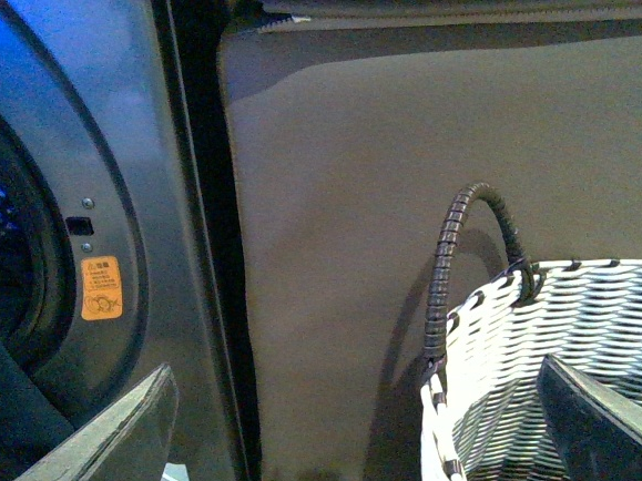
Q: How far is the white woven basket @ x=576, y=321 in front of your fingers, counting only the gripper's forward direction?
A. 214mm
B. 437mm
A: A
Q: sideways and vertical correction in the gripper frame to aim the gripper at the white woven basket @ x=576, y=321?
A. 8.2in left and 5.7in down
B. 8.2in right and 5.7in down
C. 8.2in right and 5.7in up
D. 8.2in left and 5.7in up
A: B
